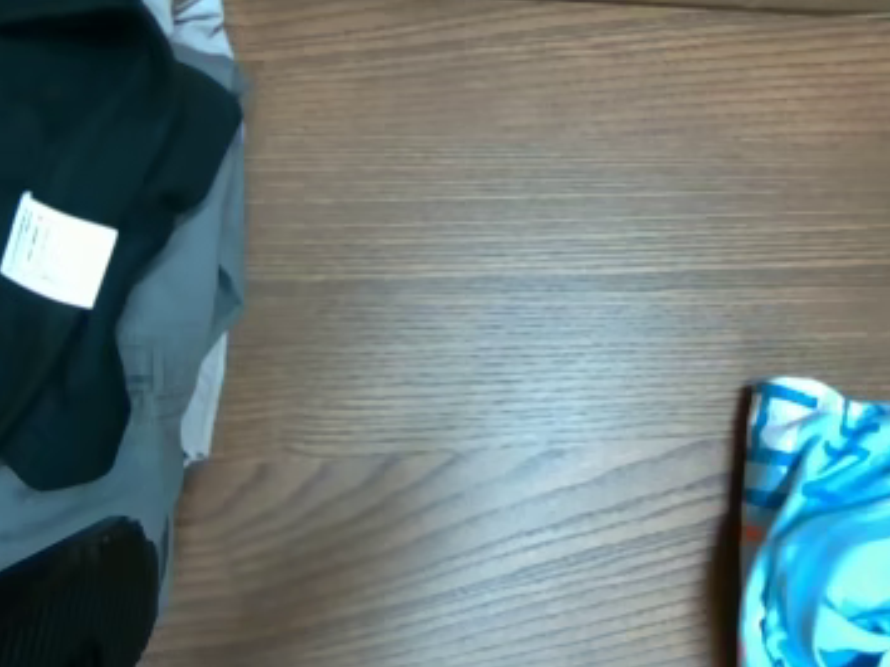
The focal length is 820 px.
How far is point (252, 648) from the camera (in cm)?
37.7
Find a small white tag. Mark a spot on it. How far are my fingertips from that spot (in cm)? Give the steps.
Where the fingertips would meet: pixel (540, 565), depth ≈ 9.5 cm
Small white tag: pixel (56, 252), depth ≈ 24.7 cm
Ahead = object depth - fingertip depth = 24.7 - 9.5 = 15.2 cm
Right of the fingertips ≈ -14.9 cm
Down from the fingertips ≈ -4.1 cm
Straight-line distance = √(ahead² + right² + down²) = √(15.2² + (-14.9)² + (-4.1)²) = 21.7 cm
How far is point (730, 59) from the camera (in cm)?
49.3
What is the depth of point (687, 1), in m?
0.493
